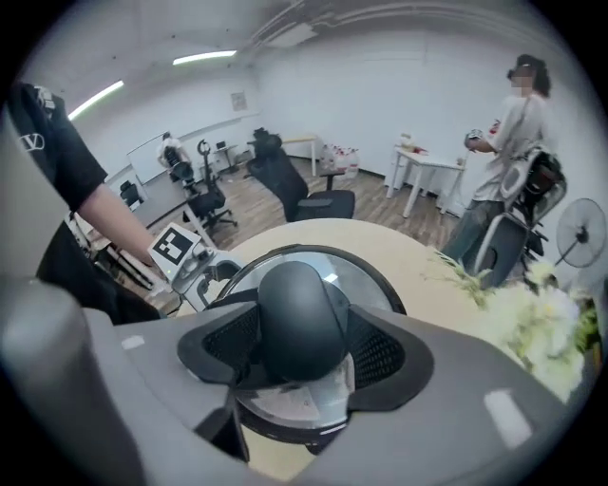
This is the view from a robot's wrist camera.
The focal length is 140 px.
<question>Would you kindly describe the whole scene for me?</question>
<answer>This is a wide fisheye view of a white-walled room with a wood-look floor, seen from above a pale table with a round, dark-rimmed object on it. A person in dark clothes stands at the left with a device bearing a black-and-white marker nearby, and another person in a white top stands at the right. Office chairs, desks and another person can be seen further back.</answer>
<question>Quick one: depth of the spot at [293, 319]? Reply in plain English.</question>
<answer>8 centimetres.</answer>
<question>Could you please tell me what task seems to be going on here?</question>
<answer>A gripper seems to be being positioned over a round, dark-rimmed, glassy object on a pale table, perhaps to handle it.</answer>
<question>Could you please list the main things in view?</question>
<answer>In view are a grey and black gripper, a round dark-rimmed object on a pale table, pale flowers, a fan, office chairs, white tables, ceiling lights and several people.</answer>
